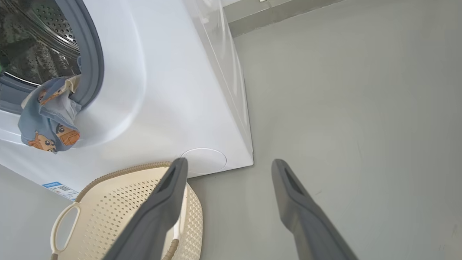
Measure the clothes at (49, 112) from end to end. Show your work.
Real size: about 12.3 cm
Opposite edges: (49, 80), (49, 151)
Apparent size = 151 - 80 = 71 px
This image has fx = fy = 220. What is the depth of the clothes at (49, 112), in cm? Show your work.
Distance = focal length * real size / apparent size = 220 * 12.3 / 71 = 38.1 cm
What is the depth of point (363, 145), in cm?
46.1
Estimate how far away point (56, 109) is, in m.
0.363
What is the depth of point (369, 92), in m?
0.546
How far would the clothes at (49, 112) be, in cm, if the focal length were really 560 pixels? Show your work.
Distance = focal length * real size / apparent size = 560 * 12.3 / 71 = 97.0 cm
